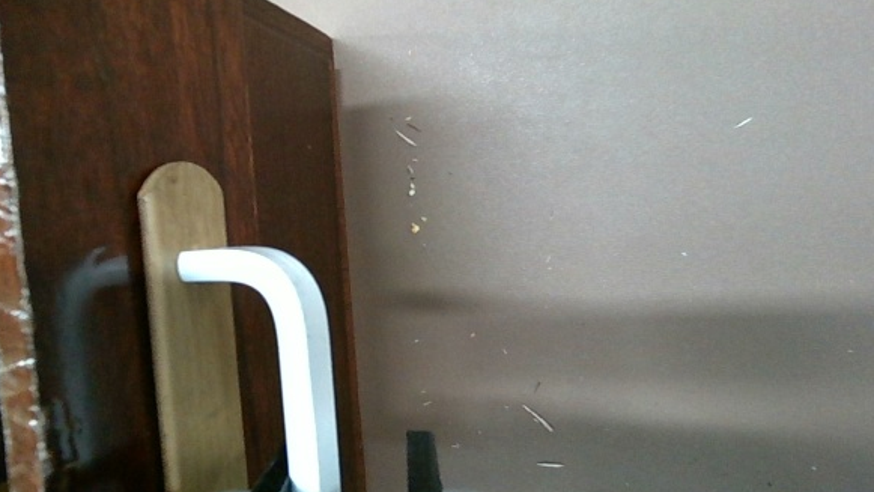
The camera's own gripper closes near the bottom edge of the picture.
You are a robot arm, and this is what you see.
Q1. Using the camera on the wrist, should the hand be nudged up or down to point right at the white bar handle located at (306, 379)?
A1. Up

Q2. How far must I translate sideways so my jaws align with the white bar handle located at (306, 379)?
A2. Left by 9 mm

